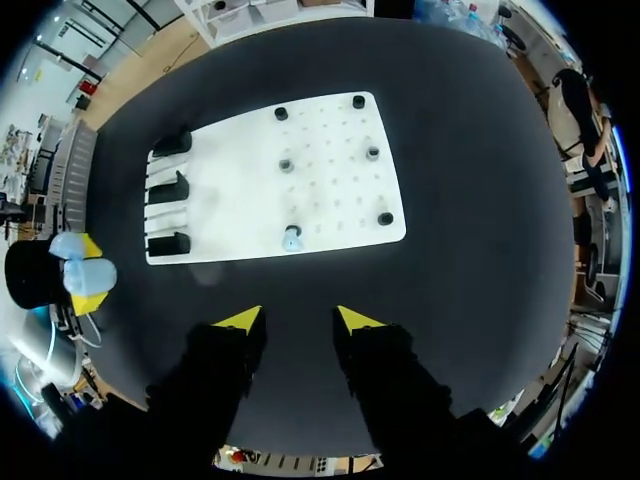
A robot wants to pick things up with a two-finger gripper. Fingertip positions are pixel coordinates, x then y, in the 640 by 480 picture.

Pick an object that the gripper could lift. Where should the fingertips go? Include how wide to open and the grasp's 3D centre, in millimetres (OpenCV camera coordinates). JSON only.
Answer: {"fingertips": [[173, 226], [176, 265]], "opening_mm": 43, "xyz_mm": [-146, 14, 200]}

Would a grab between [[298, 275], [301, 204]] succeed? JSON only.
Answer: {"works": true}

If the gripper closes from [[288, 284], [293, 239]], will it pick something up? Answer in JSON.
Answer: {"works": false, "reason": "finger_hits_object"}

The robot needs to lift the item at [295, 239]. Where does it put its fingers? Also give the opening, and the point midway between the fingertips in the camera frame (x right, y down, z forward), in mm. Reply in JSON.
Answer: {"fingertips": [[277, 239], [318, 239]], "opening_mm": 35, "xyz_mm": [-8, 5, 182]}

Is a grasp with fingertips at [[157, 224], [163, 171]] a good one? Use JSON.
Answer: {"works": true}

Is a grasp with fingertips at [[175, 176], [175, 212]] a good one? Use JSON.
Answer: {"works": true}

